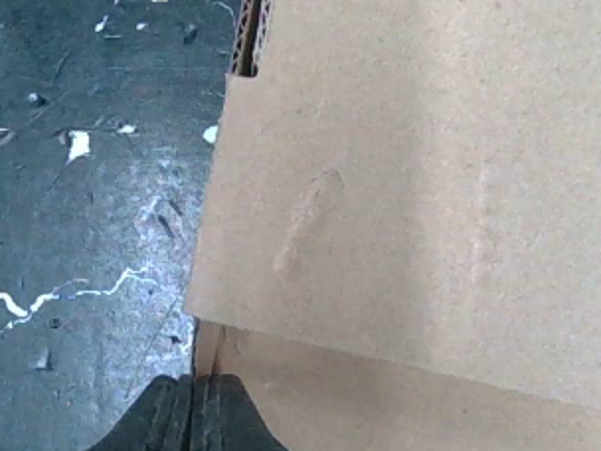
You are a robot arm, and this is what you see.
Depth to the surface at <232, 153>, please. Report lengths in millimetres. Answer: 129 millimetres
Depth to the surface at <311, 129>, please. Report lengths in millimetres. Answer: 127 millimetres
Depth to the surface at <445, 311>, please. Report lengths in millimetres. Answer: 126 millimetres
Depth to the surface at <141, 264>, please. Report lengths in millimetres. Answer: 162 millimetres
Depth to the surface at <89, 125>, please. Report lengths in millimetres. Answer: 162 millimetres
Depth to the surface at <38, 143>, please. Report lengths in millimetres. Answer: 163 millimetres
